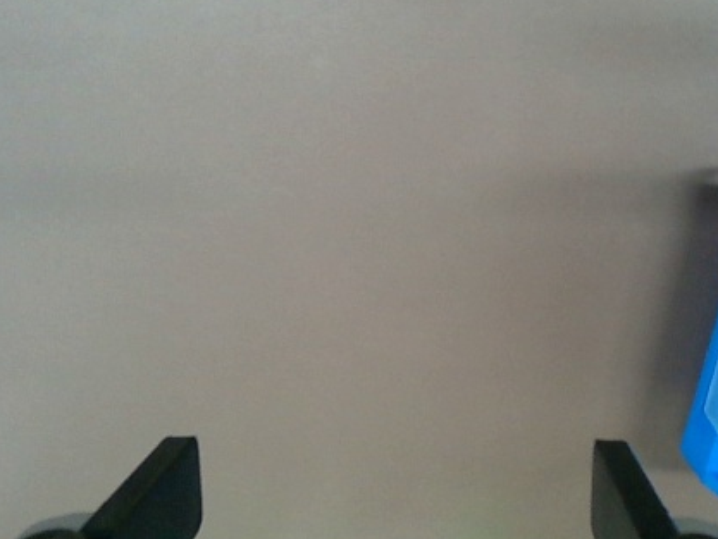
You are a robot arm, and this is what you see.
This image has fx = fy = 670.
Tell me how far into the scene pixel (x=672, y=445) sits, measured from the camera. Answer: Approximately 57.6 centimetres.
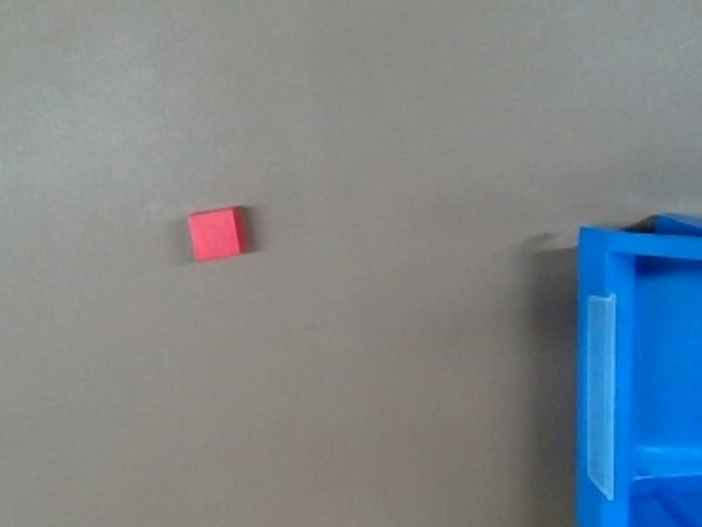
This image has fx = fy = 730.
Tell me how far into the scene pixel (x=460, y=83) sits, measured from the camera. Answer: Approximately 57.1 centimetres.
